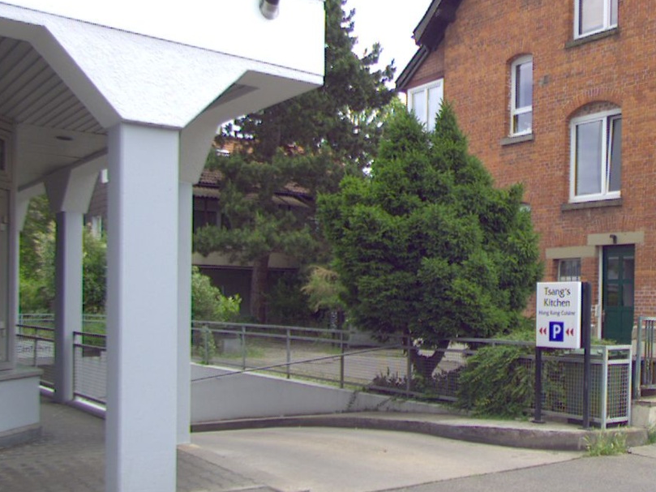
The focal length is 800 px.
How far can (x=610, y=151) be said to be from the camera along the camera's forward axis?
16.5 meters

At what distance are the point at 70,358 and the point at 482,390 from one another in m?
19.0

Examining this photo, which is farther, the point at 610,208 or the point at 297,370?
the point at 297,370

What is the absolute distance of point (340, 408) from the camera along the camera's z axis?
13.0m

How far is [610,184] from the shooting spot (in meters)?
16.4

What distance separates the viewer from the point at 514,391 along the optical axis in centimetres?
970

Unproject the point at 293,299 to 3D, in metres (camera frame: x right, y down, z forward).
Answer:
(-1.22, 1.96, 30.88)

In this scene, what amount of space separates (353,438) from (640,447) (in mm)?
3223

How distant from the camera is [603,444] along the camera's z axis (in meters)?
8.19

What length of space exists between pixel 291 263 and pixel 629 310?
67.5ft

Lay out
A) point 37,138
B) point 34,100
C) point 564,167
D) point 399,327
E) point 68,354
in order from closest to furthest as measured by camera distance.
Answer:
point 34,100, point 37,138, point 399,327, point 564,167, point 68,354

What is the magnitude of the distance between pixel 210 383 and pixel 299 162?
1167cm

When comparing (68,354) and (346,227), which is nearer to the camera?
(346,227)

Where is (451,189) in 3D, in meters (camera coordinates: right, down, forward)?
(1.79, -0.79, 11.58)

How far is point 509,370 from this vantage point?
9.81 m

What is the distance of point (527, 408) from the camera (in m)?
9.76

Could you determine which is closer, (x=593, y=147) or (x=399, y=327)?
(x=399, y=327)

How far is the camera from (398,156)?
11.9 metres

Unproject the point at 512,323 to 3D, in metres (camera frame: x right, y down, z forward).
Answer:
(2.58, 1.04, 11.01)

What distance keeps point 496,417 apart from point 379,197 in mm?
3778

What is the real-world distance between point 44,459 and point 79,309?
69.1 ft

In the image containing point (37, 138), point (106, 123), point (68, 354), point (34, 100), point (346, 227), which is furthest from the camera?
point (68, 354)

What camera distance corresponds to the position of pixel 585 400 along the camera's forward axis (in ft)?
29.2
